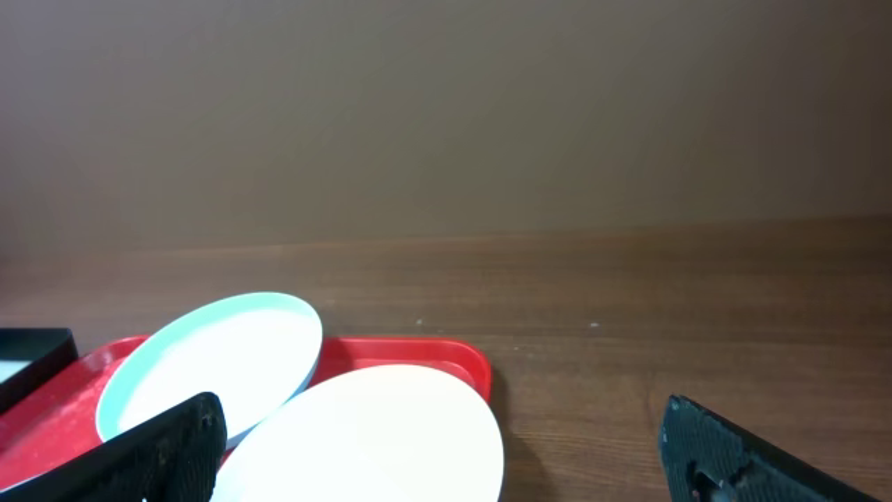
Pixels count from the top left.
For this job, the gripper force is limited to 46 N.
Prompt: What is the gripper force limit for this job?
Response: 46 N

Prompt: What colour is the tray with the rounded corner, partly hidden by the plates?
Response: Red

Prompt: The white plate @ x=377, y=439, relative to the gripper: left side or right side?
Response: left

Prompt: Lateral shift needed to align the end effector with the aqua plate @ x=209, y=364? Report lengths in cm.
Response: left 21.8

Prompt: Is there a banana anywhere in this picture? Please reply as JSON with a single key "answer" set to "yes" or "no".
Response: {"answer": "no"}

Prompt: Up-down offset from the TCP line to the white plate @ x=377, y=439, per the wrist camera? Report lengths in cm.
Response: down 18.2

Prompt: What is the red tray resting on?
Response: A brown wooden surface

